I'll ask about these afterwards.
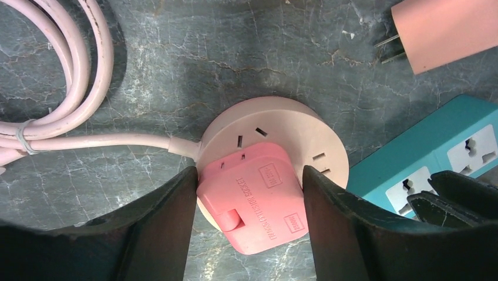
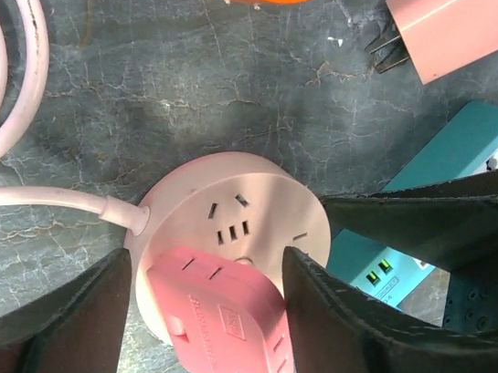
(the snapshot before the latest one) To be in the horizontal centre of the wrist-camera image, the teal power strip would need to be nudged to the left.
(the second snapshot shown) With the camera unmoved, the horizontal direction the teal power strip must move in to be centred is left.
